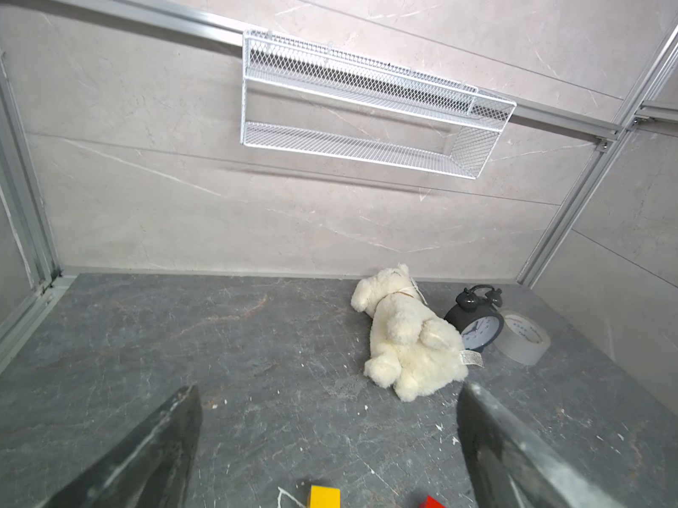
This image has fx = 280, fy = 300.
The camera's distance to the black alarm clock at pixel (477, 325) comes out to 543 mm.
From the viewpoint of this photo, the tape roll at pixel (526, 335) is 606 mm away.
Along the camera's viewing axis, the surface at (143, 144) is 471 mm out.
Seen from the camera, the surface at (241, 474) lies at a depth of 335 mm.
Between the surface at (554, 358) and the surface at (162, 93), the one closer to the camera is the surface at (162, 93).
In this photo, of the surface at (452, 303) and the surface at (212, 356), the one closer to the camera is the surface at (212, 356).
From the viewpoint of this photo, the surface at (619, 34) is 590 mm away.
